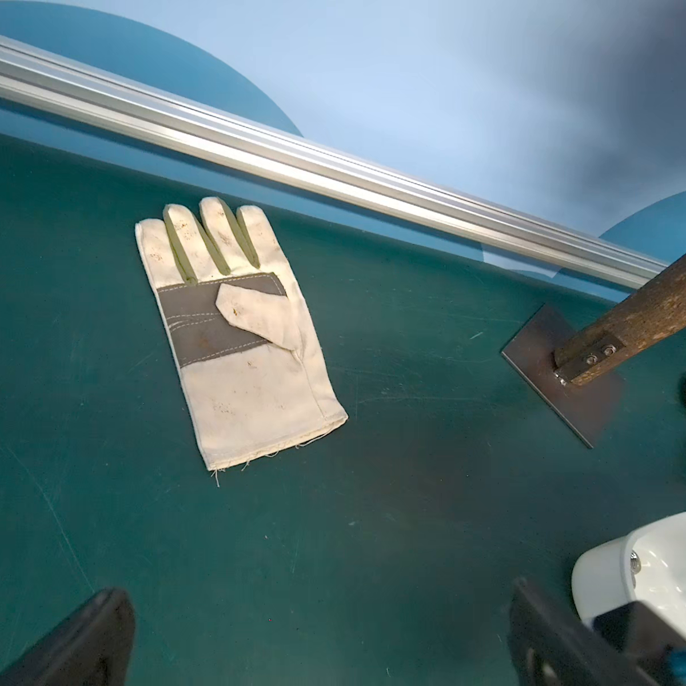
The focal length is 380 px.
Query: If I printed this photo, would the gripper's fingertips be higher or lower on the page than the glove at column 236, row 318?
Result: lower
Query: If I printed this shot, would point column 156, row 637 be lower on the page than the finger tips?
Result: yes
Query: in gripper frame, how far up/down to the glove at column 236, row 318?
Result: down by 30 mm
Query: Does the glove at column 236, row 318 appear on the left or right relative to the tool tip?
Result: left
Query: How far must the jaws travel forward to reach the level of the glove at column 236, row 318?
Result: 261 mm
